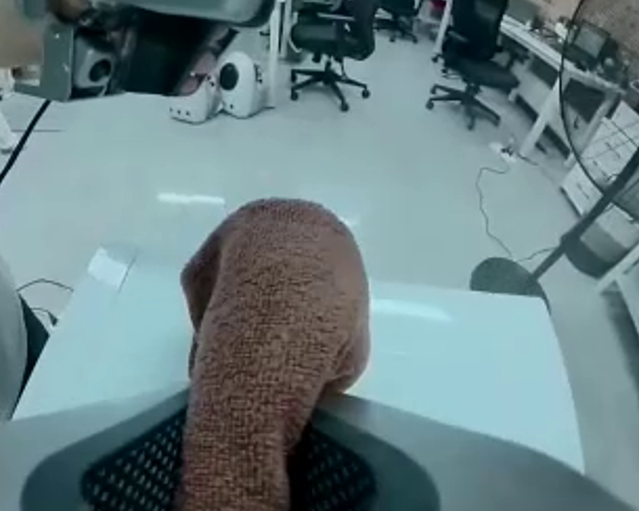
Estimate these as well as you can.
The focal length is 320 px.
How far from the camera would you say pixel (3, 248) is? 104 cm
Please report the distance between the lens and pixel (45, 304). 97 cm
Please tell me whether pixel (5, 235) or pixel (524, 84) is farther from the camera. pixel (524, 84)
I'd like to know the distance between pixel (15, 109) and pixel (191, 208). 210 cm
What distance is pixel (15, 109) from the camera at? 165 cm
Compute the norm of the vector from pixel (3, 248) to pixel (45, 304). 48 cm
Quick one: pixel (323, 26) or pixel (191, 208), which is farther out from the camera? pixel (323, 26)
